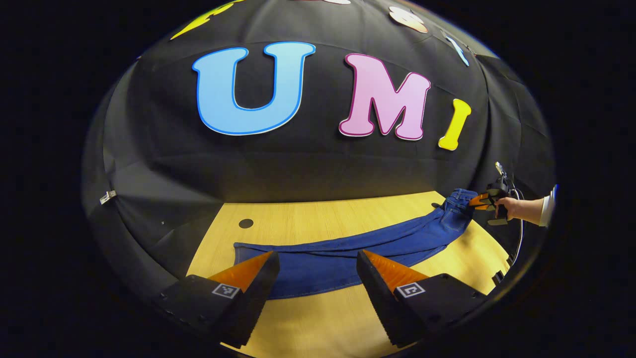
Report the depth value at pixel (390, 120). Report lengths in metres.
0.423 m.
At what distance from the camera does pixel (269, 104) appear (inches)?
13.5 in.
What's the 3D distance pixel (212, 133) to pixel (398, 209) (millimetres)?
753 mm.
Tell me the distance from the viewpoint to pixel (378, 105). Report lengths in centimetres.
39.0 cm.
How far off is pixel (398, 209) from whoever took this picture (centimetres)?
61.0 cm.
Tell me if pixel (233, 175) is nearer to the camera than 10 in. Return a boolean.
False
